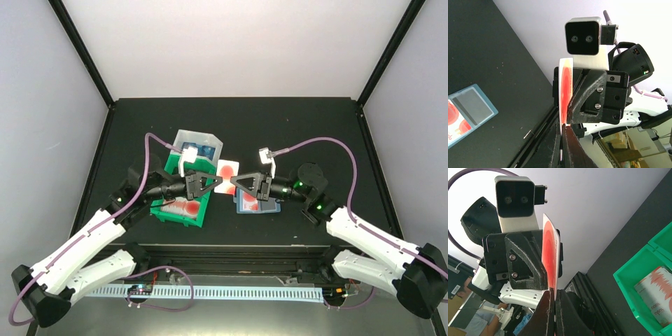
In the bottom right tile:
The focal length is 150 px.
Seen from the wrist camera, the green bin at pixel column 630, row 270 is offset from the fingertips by 8 inches to the right.
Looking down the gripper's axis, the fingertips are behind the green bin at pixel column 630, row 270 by 10 inches.
